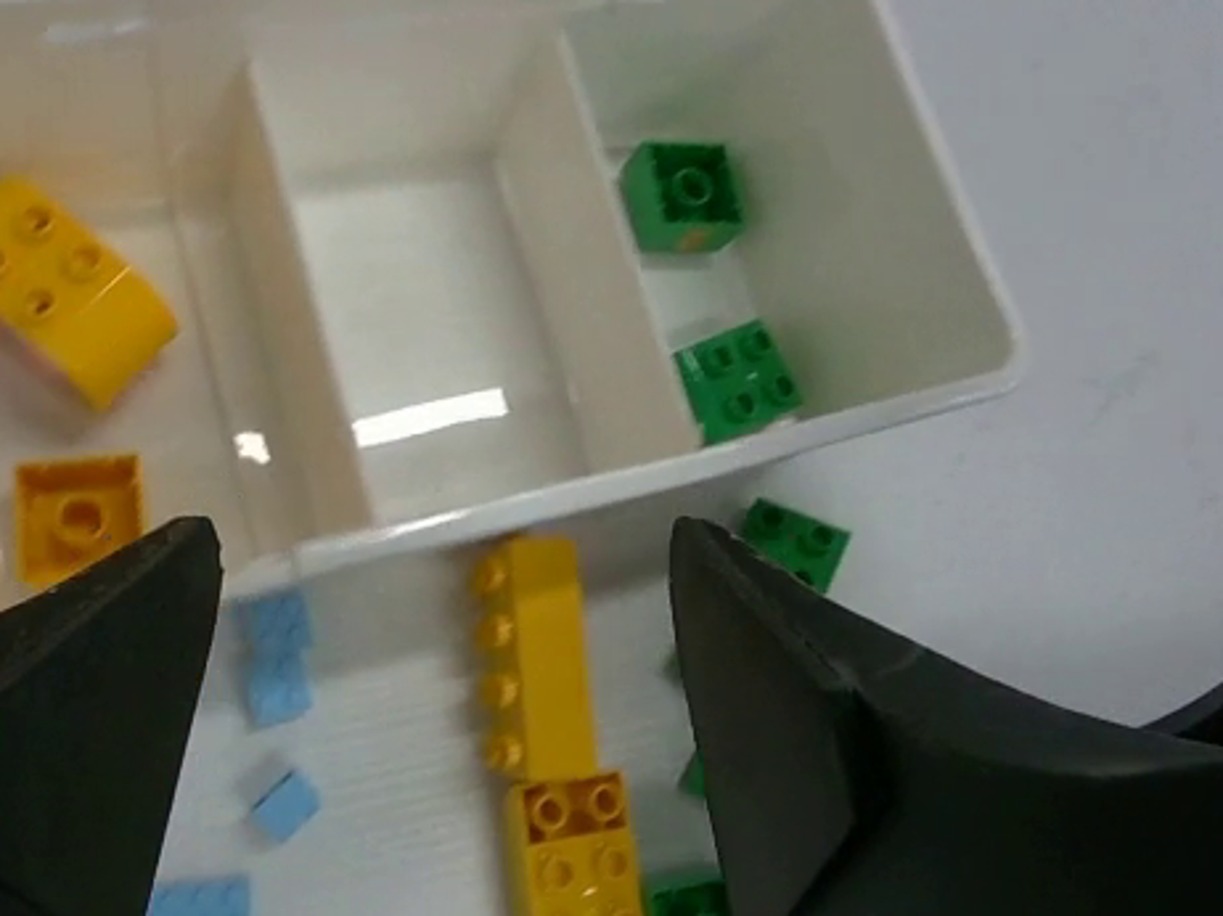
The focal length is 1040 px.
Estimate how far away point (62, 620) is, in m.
0.101
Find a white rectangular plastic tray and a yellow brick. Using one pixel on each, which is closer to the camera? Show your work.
White rectangular plastic tray: at (353, 160), depth ~ 32.4 cm
Yellow brick: at (30, 266), depth ~ 26.0 cm
Compare the depths: 26.0 < 32.4
Answer: yellow brick
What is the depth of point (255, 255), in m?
0.301
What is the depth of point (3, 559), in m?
0.274
